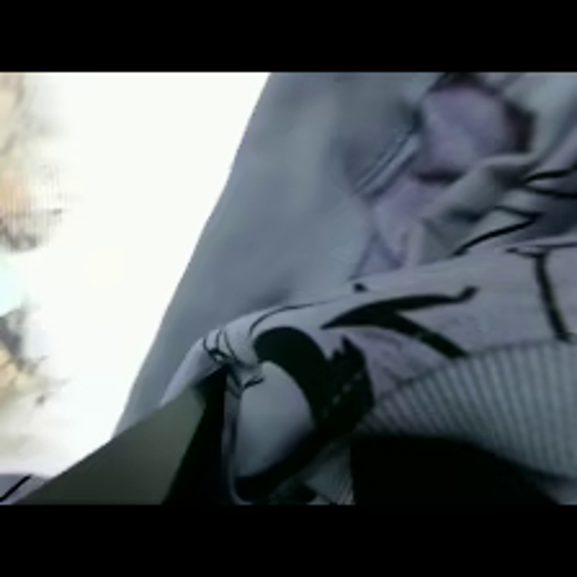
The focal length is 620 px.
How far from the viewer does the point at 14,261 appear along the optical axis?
24.7 centimetres

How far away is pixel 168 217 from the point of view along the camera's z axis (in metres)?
0.238

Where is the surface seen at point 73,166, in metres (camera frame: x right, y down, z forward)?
(-0.075, -0.051, 0.236)

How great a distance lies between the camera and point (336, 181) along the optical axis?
0.227 metres

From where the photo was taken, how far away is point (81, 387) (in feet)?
0.845

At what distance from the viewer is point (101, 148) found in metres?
0.234

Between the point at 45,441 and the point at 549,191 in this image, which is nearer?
the point at 549,191

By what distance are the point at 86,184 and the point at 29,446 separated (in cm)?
11.6

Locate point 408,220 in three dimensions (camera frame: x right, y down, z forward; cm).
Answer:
(5.2, -2.9, 23.0)

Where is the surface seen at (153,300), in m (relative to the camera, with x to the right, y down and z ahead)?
(-0.046, 0.001, 0.246)

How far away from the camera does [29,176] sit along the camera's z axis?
0.783ft

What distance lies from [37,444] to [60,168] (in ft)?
0.386

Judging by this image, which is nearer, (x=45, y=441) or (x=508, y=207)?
(x=508, y=207)

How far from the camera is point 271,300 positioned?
230mm

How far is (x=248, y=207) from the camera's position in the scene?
0.227 meters

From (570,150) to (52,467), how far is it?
235 millimetres

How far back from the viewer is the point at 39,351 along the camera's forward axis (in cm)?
25.5

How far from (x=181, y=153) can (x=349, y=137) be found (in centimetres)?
6.2

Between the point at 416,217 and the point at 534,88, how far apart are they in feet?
0.191

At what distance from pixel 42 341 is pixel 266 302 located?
9.6 centimetres
